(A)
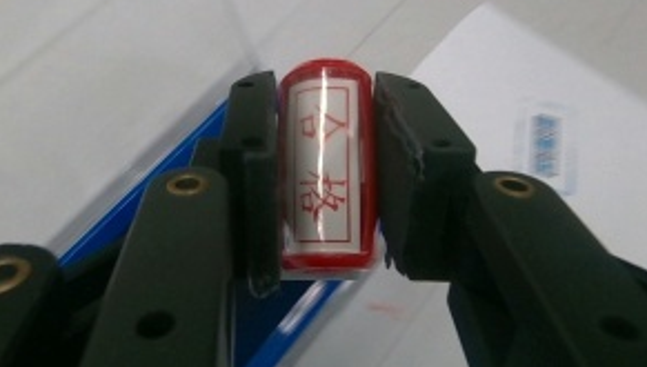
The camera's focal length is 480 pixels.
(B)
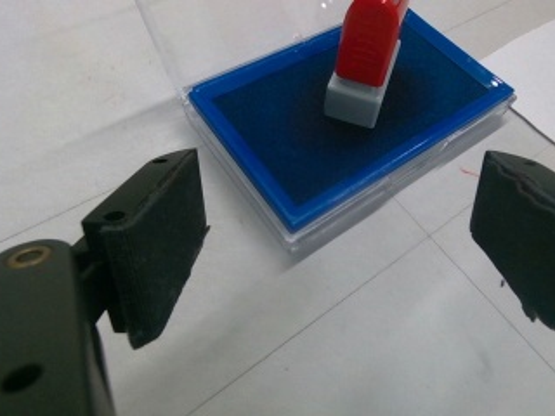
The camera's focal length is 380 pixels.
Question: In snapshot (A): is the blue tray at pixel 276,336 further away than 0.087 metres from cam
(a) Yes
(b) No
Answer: a

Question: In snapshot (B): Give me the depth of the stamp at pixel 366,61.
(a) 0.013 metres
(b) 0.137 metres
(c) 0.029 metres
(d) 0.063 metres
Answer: b

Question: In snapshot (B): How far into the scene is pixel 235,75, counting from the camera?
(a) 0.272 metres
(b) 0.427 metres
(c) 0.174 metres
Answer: c

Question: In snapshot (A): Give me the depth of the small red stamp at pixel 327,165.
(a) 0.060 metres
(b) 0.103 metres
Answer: b

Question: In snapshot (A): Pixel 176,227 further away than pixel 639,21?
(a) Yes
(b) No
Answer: b

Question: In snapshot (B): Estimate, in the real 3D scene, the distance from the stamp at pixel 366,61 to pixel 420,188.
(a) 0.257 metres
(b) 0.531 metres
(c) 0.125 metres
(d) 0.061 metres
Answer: d

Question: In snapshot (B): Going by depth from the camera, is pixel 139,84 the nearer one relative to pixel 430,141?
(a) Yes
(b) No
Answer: b

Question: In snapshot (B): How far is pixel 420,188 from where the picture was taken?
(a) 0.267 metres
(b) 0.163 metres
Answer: b

